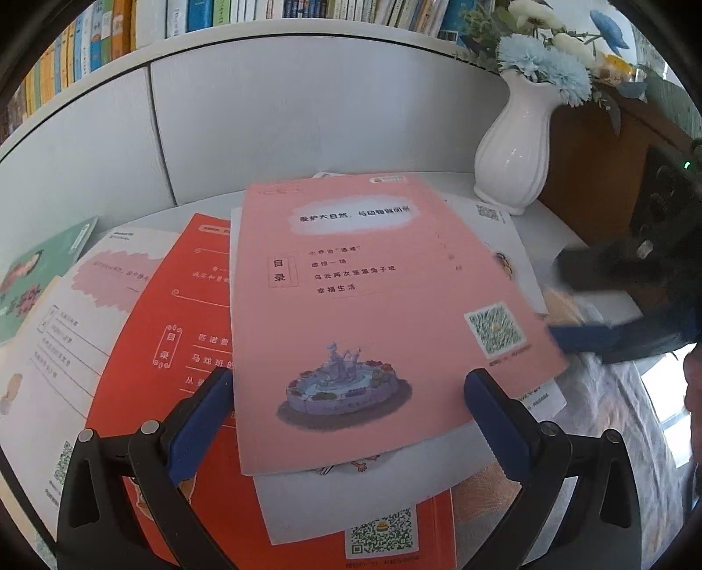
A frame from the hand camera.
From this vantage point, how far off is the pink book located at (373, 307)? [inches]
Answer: 5.9 in, roughly.
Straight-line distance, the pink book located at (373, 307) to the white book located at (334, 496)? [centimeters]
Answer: Close to 10.0 cm.
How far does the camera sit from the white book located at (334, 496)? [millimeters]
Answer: The white book located at (334, 496) sits about 83 mm away.
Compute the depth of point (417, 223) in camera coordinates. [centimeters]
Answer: Maybe 20.5 cm.
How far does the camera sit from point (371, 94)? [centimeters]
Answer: Point (371, 94) sits about 23.6 cm away.
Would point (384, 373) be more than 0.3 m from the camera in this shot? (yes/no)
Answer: no
